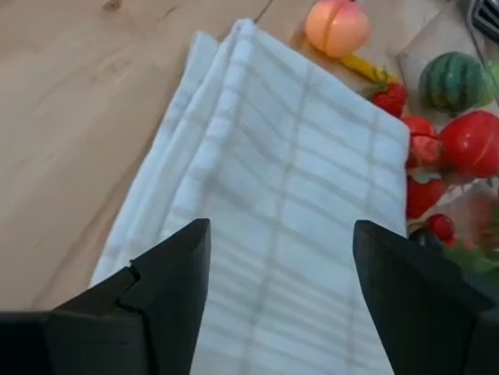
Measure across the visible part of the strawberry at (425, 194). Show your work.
Actual size ≈ 2.9 cm
Edges: (425, 211), (427, 175)
Size in pixels = √((427 - 425)² + (211 - 175)²) = 36 px
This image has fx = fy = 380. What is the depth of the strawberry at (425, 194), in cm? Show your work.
Depth = focal length · actual size / size in pixels = 380 · 2.9 / 36 = 30.6 cm
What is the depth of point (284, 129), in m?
0.240
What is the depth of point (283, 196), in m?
0.221
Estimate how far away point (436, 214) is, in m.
0.326
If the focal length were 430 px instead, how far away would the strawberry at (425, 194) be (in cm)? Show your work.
Depth = focal length · actual size / size in pixels = 430 · 2.9 / 36 = 34.6 cm
